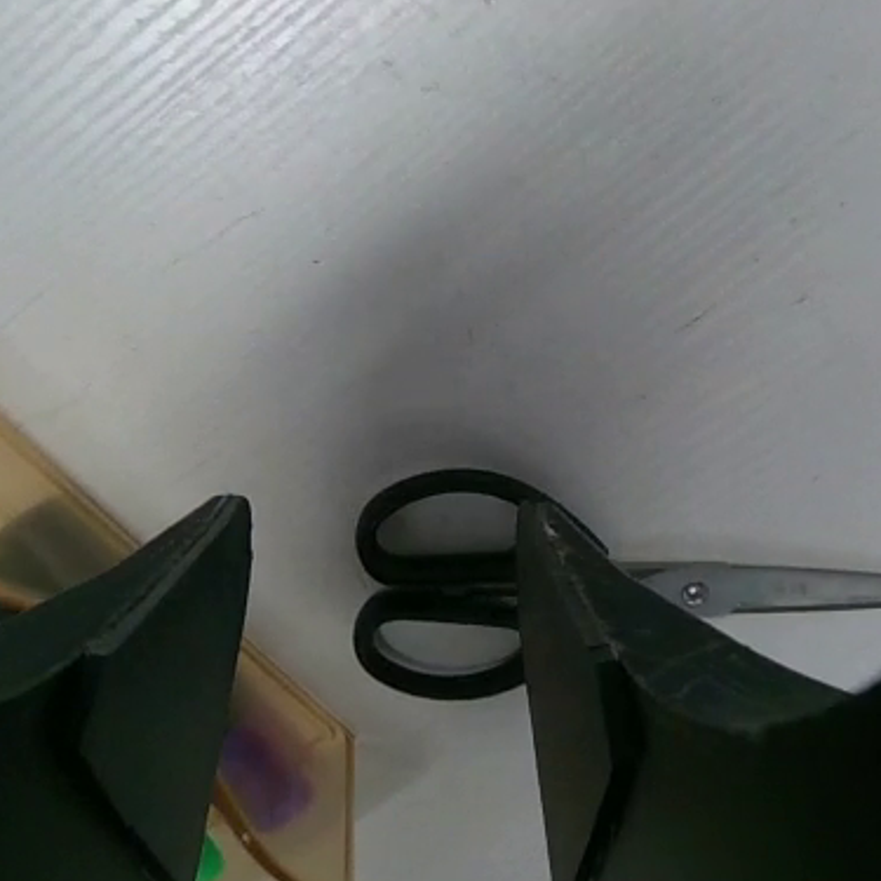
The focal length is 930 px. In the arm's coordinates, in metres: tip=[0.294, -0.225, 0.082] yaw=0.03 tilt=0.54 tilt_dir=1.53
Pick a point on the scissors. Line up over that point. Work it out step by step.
Scissors: pixel (426, 586)
Where the gripper would land: (379, 385)
Offset right in the picture ≈ 0.011 m
Offset up in the picture ≈ -0.052 m
Picture right, in the arm's axes = (cos(yaw), sin(yaw)) = (cos(0.03), sin(0.03)) = (1.000, 0.030)
Picture up, in the arm's axes = (-sin(yaw), cos(yaw)) = (-0.030, 1.000)
Move = offset right × picture right + offset up × picture up = 0.011 × (1.000, 0.030) + (-0.052) × (-0.030, 1.000) = (0.013, -0.052) m
Target = tip + move = (0.294, -0.225) + (0.013, -0.052) = (0.307, -0.277) m
Distance to move = √(0.013² + (-0.052)²) = 0.054 m
Already lined up (within 0.02 m)? 0.054 ≥ 0.02, so no
